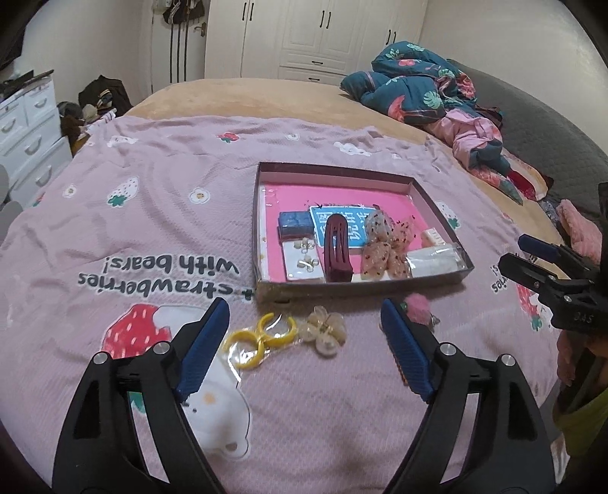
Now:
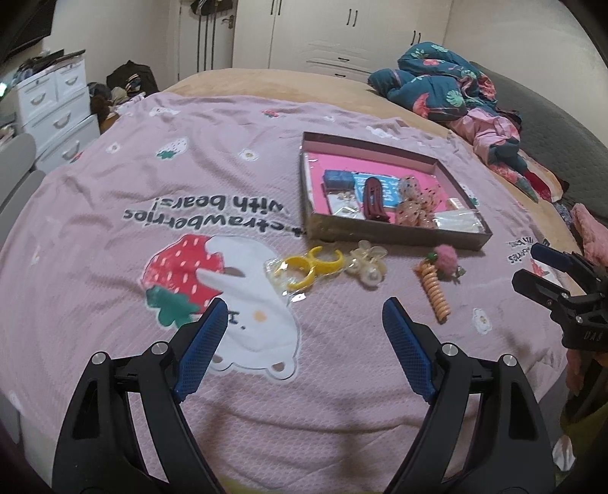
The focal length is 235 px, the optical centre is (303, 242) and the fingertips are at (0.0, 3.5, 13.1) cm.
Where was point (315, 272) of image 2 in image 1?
[264, 347]
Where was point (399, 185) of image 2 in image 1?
[367, 223]
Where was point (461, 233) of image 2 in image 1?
[436, 276]
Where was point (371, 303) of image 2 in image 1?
[327, 375]
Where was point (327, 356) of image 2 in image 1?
[279, 434]
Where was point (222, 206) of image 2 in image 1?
[168, 269]
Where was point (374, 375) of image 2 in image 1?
[330, 449]
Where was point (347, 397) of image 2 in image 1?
[299, 472]
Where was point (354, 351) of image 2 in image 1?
[308, 427]
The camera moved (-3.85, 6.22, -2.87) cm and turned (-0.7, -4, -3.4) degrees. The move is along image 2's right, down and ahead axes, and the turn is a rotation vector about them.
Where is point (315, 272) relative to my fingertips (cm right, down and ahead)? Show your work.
Match in image 1: (264, 347)
Lens distortion: too large to triangulate
Depth: about 22.8 cm
Right of the camera = (x - centre x) * depth / focal length = (315 - 303) * 22.8 / 235 = 1.2 cm
Down from the camera = (y - centre y) * depth / focal length = (272 - 242) * 22.8 / 235 = 2.9 cm
From the fingertips = (right, down, depth) - fingertips = (1.2, 2.9, 22.8) - (0.0, 3.5, 13.1) = (1.2, -0.6, 9.7) cm
If I closed now, would that point be between the fingertips? no
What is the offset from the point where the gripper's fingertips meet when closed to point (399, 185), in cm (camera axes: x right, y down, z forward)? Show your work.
Match in image 1: (367, 223)
Lens distortion: too large to triangulate
Depth: about 31.9 cm
Right of the camera: about 14.2 cm
Down from the camera: about -8.4 cm
From the fingertips = (right, down, depth) - fingertips = (14.2, -8.4, 31.9) - (0.0, 3.5, 13.1) = (14.2, -11.9, 18.8) cm
If I closed now, would that point be between the fingertips? no
